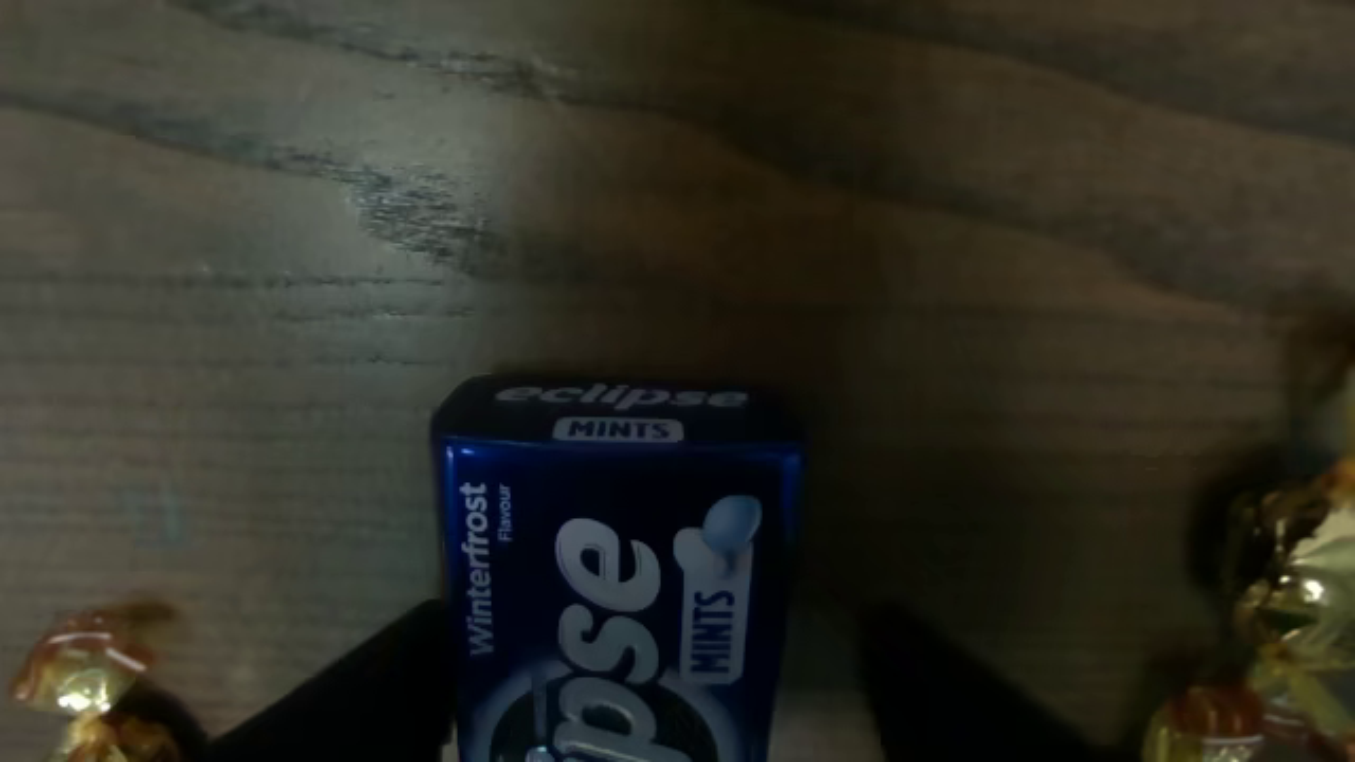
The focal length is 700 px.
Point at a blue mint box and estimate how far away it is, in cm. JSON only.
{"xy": [619, 483], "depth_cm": 7.1}
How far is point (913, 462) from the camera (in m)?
0.10
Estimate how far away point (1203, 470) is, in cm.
9.6
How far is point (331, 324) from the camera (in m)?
0.09
